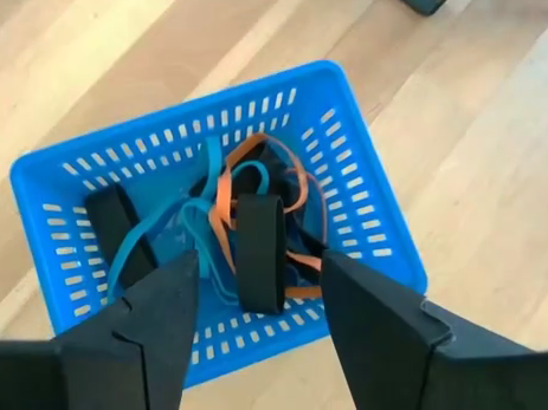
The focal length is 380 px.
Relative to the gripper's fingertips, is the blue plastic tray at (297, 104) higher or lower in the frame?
higher
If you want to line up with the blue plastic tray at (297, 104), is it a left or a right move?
right
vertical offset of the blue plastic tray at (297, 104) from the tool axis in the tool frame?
3.5 cm up
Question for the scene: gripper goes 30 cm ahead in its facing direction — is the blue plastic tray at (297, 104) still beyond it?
no
